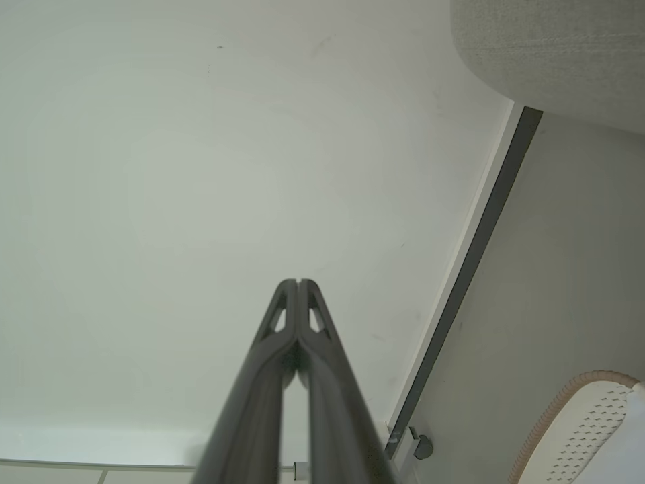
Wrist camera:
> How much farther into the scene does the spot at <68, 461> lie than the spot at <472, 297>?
about 15.9 centimetres
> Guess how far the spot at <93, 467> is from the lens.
about 78.5 centimetres
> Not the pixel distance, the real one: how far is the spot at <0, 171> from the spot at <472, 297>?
about 103.7 centimetres
